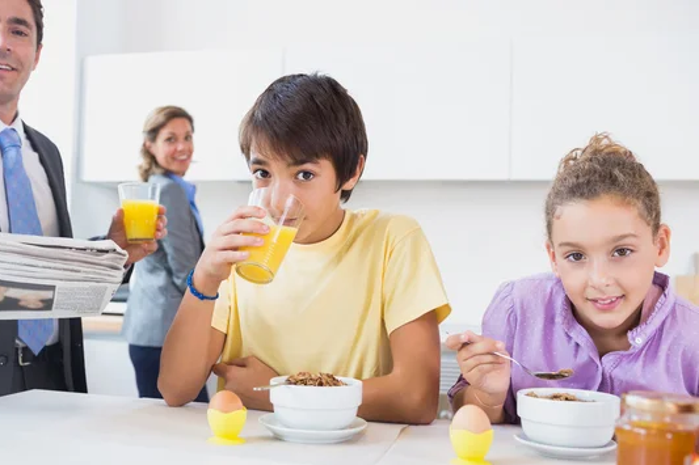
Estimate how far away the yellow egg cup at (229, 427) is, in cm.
96.8
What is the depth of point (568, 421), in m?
0.905
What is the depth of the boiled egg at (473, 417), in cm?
88.2
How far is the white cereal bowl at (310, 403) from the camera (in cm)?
96.0
